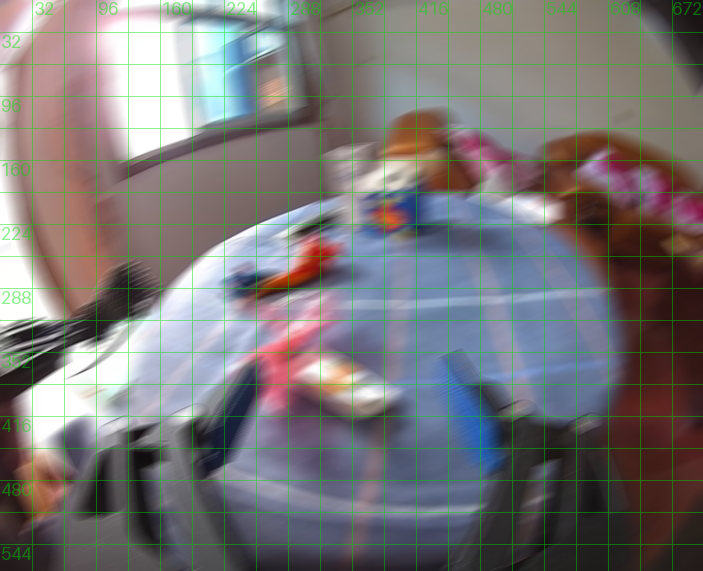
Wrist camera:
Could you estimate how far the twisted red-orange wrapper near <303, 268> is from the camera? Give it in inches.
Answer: 12.3 inches
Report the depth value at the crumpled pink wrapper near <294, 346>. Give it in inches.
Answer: 7.9 inches
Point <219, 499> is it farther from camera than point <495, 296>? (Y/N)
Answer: N
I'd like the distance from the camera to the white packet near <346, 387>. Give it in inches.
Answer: 6.2 inches
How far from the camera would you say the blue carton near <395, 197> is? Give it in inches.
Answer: 14.1 inches
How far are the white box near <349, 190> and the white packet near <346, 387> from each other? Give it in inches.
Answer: 12.8 inches
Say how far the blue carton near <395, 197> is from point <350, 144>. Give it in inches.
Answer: 98.6 inches
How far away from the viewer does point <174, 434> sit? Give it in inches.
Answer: 2.3 inches
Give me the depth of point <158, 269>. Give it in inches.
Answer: 46.2 inches
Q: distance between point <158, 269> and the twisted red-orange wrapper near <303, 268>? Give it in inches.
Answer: 50.4 inches
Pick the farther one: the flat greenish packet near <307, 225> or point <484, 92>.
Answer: point <484, 92>
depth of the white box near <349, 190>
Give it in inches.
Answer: 15.9 inches
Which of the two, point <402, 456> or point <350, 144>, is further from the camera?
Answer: point <350, 144>
